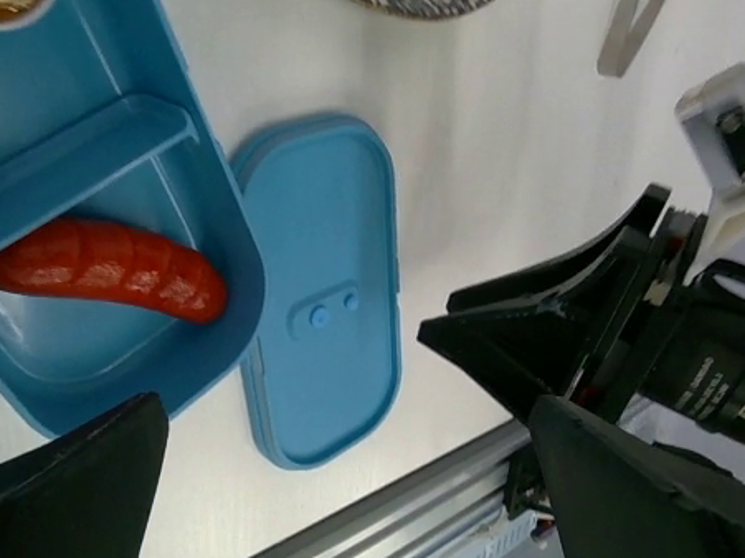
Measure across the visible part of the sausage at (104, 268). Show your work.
True size ~ 2.8 cm
Endpoints: (99, 301), (112, 223)
Size in the image = sqrt((112 - 99)**2 + (301 - 223)**2) = 79 px
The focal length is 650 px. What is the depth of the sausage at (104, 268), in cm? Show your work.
Distance = focal length * true size / size in the image = 650 * 2.8 / 79 = 23.0 cm
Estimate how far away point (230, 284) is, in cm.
26.3
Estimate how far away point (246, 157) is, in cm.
27.9
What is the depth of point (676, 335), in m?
0.258
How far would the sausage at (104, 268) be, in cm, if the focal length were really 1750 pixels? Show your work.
Distance = focal length * true size / size in the image = 1750 * 2.8 / 79 = 62.0 cm
